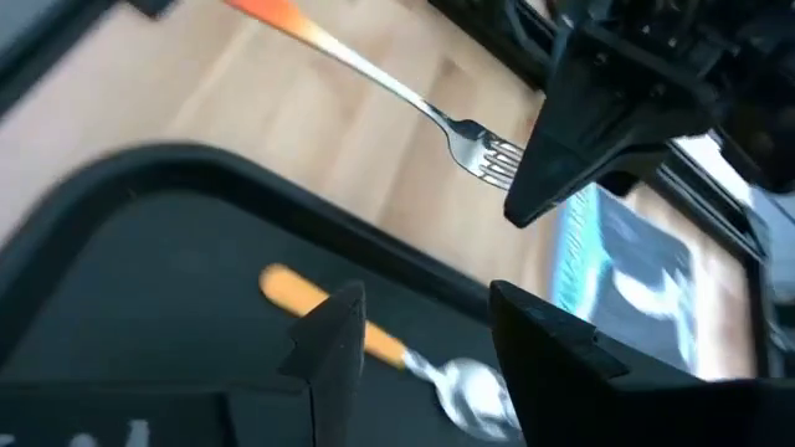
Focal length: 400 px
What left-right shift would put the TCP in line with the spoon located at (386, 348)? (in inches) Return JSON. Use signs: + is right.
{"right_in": -0.6}
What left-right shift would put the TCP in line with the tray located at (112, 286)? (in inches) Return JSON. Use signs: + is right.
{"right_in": -5.7}
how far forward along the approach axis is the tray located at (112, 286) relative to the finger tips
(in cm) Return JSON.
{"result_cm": 7.1}
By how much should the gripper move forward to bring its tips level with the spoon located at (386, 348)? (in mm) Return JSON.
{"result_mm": 106}
